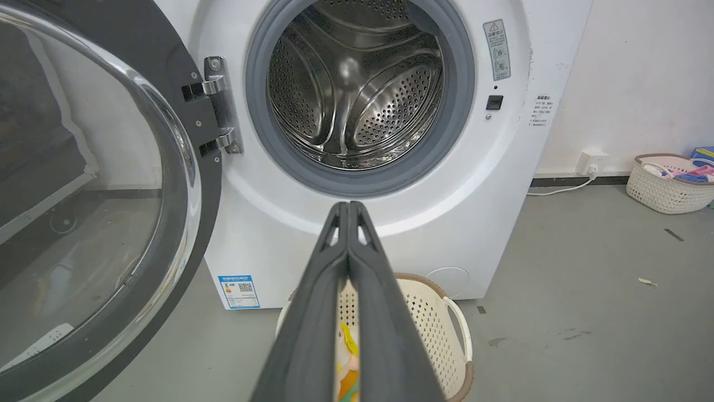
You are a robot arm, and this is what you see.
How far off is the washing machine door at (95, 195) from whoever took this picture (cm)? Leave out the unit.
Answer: 25.8
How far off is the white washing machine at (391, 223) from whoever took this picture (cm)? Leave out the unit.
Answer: 52.0
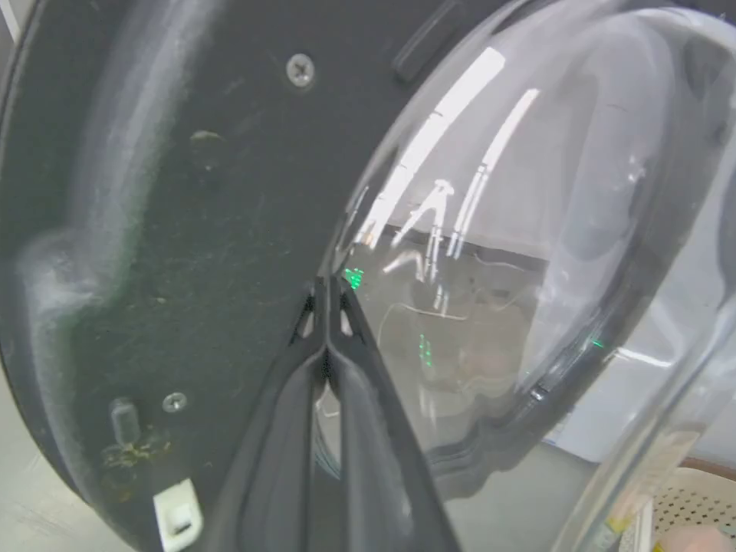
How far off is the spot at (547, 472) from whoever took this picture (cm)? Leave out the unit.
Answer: 62.1
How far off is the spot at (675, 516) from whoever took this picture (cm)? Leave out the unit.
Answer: 48.5
